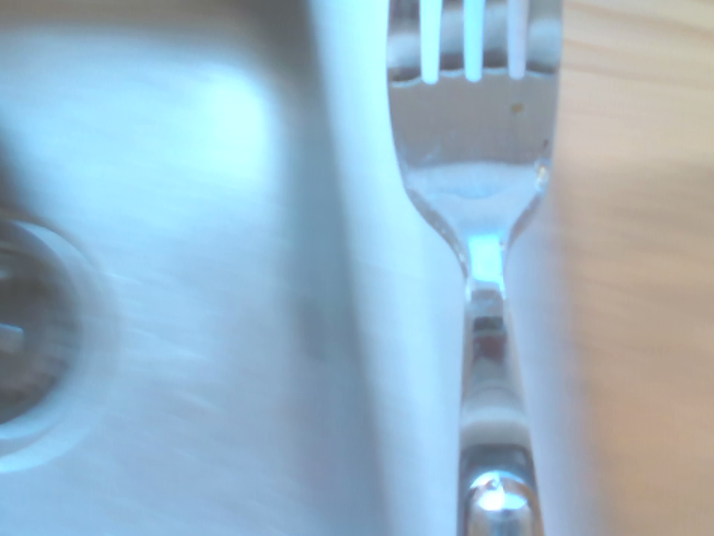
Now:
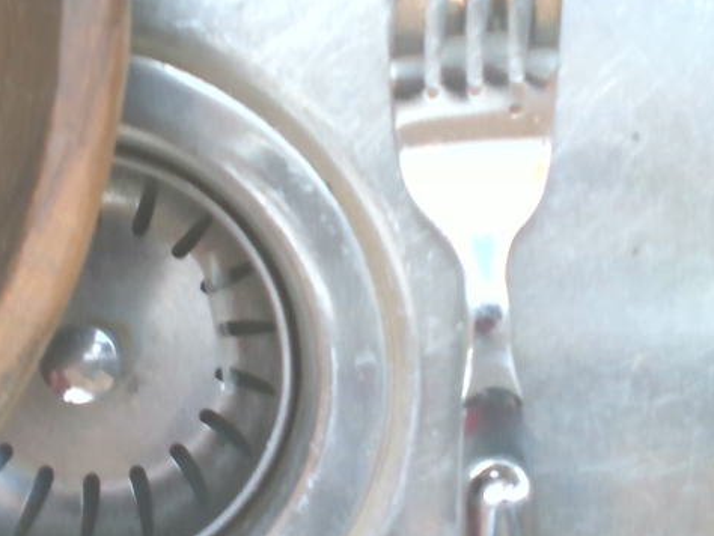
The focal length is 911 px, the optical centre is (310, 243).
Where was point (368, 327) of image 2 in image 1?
[110, 305]
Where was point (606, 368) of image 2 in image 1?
[196, 316]
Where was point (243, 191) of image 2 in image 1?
[65, 259]
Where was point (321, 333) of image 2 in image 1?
[94, 309]
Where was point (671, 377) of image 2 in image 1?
[219, 318]
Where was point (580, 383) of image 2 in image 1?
[187, 322]
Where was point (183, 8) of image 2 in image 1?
[43, 198]
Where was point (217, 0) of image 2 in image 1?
[54, 195]
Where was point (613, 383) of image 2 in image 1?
[199, 321]
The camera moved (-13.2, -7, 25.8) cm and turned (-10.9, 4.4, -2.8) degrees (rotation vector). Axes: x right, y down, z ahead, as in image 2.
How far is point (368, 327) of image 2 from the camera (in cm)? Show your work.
In image 1: (110, 305)
Lens distortion: small
With the camera's turn undone = (110, 305) rotated by (10.9, -4.4, 2.8) degrees = (35, 119)
Parallax in x = 35 - 368 = -333 px
Pixels from centre = 35 - 310 = -275 px
Depth = (focal length * move right - pixels from centre * move ahead) / parallax = (911 * (-13.2) - (-275) * 25.8) / (-333) = (-12025.2 - (-7095)) / (-333) = -4930.2 / (-333) = 14.8 cm
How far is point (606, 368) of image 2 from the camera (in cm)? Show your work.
In image 1: (196, 316)
Lens distortion: small
With the camera's turn undone = (196, 316) rotated by (10.9, -4.4, 2.8) degrees = (124, 134)
Parallax in x = 124 - 606 = -482 px
Pixels from centre = 124 - 310 = -186 px
Depth = (focal length * move right - pixels from centre * move ahead) / parallax = (911 * (-13.2) - (-186) * 25.8) / (-482) = (-12025.2 - (-4798.8)) / (-482) = -7226.4 / (-482) = 15.0 cm
